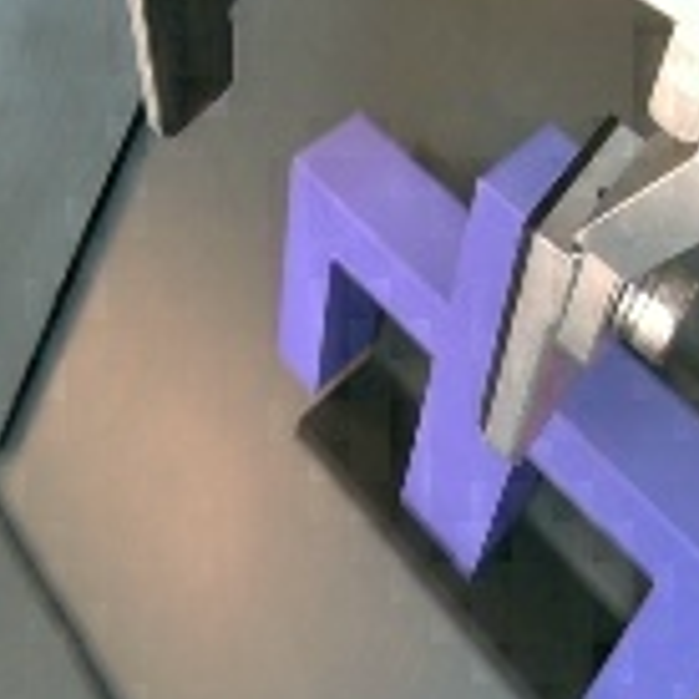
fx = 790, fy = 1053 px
<question>Report the depth value at the surface at <453, 22>. Reply in plain English.</question>
<answer>The depth is 0.305m.</answer>
<question>what is distance of the surface at <397, 32> to the camera
Reply in plain English.</question>
<answer>Estimated at 0.314m.</answer>
<question>Which of these is closer to the viewer: the surface at <78, 585> or the surface at <438, 144>? Reply in plain English.</question>
<answer>Should be the surface at <438, 144>.</answer>
<question>For this image, determine the depth of the surface at <174, 321>. Reply in plain English.</question>
<answer>Close to 0.354m.</answer>
<question>Please give distance of the surface at <453, 22> from the surface at <78, 585>. Reply in plain English.</question>
<answer>~0.253m</answer>
